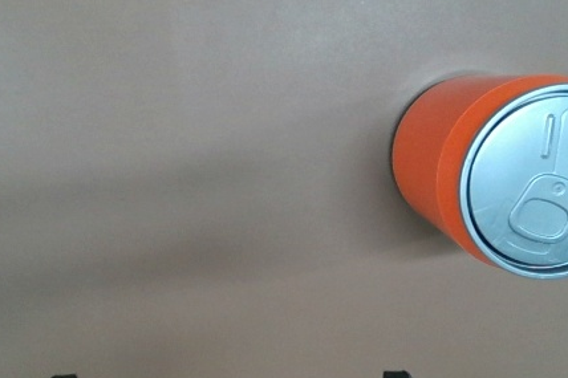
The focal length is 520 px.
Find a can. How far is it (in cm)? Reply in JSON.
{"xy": [532, 167], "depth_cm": 42.1}
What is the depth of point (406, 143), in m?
0.559
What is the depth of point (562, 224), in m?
0.432
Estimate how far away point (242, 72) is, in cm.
60.3
